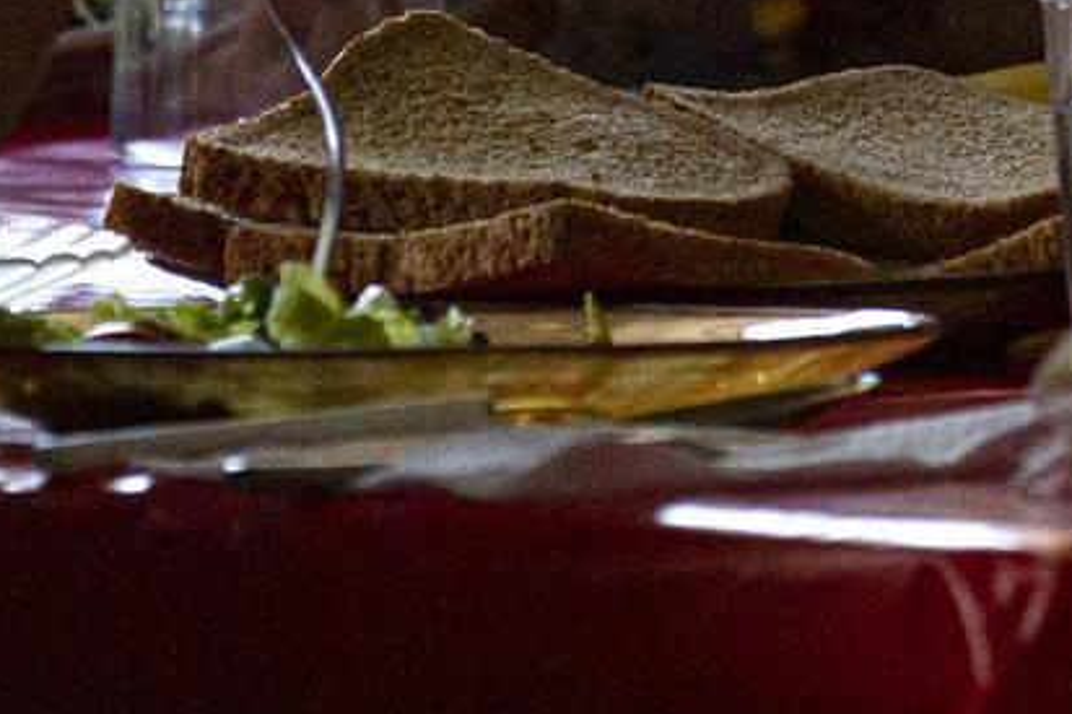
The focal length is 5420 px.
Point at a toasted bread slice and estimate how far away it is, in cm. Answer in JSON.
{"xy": [476, 247], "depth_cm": 94.6}
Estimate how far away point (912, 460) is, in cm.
82.9
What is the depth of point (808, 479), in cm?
82.7
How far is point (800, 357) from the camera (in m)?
0.864
